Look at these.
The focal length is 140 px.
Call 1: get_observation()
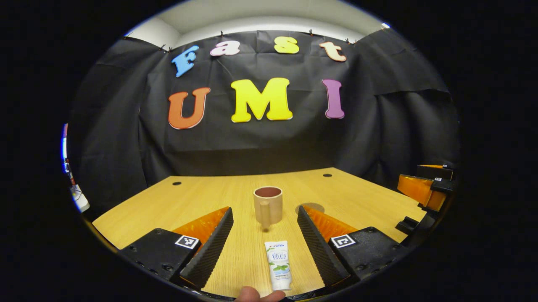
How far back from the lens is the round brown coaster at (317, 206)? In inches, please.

Approximately 13.9in.

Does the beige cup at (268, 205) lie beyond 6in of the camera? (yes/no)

Yes

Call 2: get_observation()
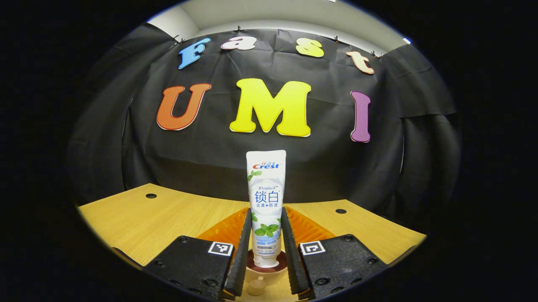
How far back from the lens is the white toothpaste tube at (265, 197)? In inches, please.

4.5in or so.

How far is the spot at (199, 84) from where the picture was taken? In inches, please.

It's 19.7in away.

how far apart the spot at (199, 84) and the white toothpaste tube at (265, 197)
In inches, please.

Best guess: 26.2in.

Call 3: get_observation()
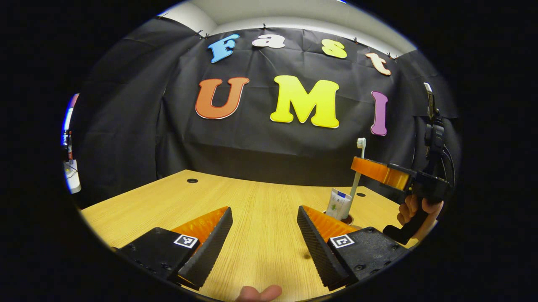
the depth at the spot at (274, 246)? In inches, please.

Estimated at 8.2in.

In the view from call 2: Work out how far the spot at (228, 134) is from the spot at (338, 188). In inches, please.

Somewhere around 23.2in.

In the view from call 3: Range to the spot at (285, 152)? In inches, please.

The spot at (285, 152) sits about 24.2in away.

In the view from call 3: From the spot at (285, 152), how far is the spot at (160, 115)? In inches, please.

I get 27.3in.

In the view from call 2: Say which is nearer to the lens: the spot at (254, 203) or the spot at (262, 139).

The spot at (254, 203) is closest.

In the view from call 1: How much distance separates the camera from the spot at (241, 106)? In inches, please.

26.7in from the camera.

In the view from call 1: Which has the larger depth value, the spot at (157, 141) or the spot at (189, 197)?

The spot at (157, 141) is farther.

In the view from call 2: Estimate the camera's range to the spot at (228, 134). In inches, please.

20.5in or so.

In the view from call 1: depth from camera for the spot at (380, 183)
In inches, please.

The spot at (380, 183) sits about 25.1in away.

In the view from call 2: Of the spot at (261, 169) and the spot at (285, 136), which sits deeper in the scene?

The spot at (285, 136), I'd say.

